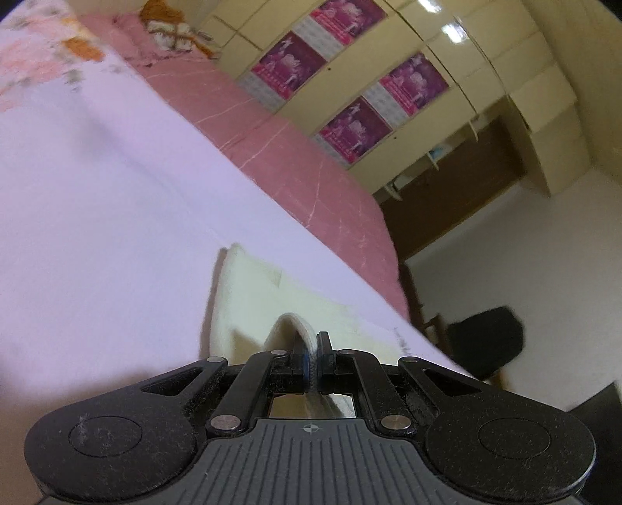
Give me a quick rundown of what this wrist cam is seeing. It's a tilted view of a bedroom, with a pale sheet in the foreground and a pink-covered bed behind it. A cream cloth is at the black gripper's fingers. Cream cabinets with purple-pink pictures on them line the back, next to a plain pale wall.
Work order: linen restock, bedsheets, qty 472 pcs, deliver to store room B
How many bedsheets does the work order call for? The work order calls for 472 pcs.
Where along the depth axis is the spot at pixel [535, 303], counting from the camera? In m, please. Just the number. 2.06
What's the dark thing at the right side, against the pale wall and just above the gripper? It looks like a chair with something black on it or a black backrest.
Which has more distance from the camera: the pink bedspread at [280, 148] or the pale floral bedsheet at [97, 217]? pink bedspread
